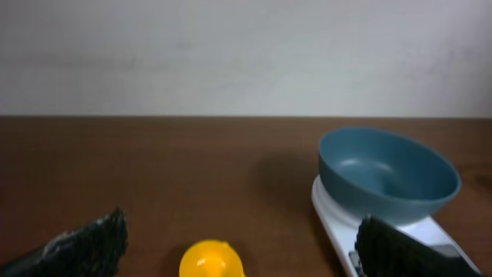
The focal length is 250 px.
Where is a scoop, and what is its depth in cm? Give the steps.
Location: (211, 260)
Edges: (181, 258), (239, 258)
Size in the image = 239 - 181 = 58 px
Real size ≈ 6.1 cm
Depth = focal length · real size / size in the image = 250 · 6.1 / 58 = 26.3 cm
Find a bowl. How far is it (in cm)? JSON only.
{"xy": [390, 180], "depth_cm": 38.7}
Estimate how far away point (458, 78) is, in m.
0.67
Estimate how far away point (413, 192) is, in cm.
35.8
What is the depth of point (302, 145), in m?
0.55
